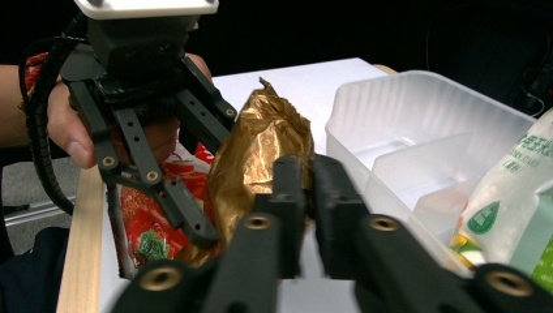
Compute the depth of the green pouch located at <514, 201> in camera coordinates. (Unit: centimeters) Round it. 16cm.
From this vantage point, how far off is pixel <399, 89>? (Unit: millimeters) 327mm.
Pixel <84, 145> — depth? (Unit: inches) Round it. 6in.
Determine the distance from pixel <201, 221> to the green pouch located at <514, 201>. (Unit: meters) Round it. 0.17m.
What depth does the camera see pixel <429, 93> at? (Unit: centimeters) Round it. 33cm.
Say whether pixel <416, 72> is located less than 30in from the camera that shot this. Yes.
